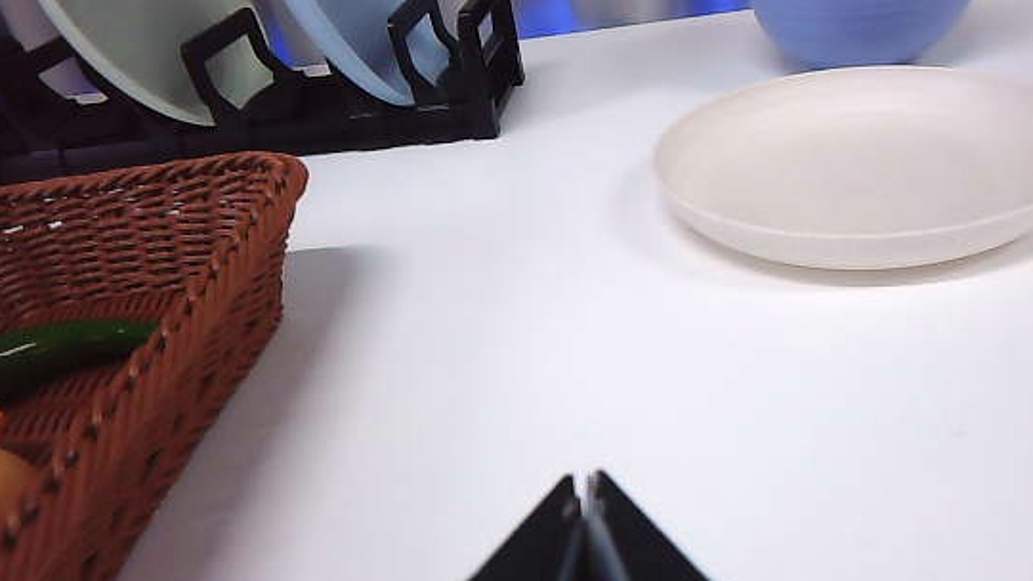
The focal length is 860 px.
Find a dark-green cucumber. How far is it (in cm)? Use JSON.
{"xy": [44, 352], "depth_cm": 35.0}
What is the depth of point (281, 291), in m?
0.395
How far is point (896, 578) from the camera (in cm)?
23.7
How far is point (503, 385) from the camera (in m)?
0.340
